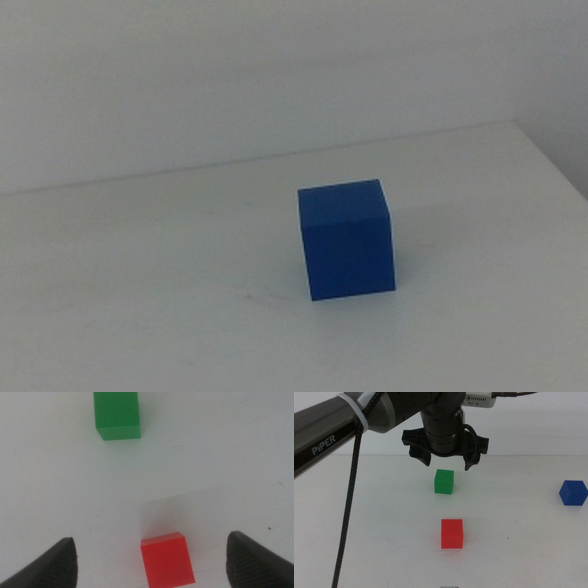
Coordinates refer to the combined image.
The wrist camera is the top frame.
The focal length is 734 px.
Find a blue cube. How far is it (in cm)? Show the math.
Location: (346, 239)
Edge pixels: (340, 185), (355, 294)
Span in the image = sqrt((355 - 340)^2 + (294 - 185)^2) = 110 px
Actual span ≈ 6.8 cm
Depth = focal length * actual span / span in the image = 734 * 6.8 / 110 = 45.4 cm
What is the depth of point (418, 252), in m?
0.47
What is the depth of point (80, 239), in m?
0.55
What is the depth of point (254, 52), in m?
0.60
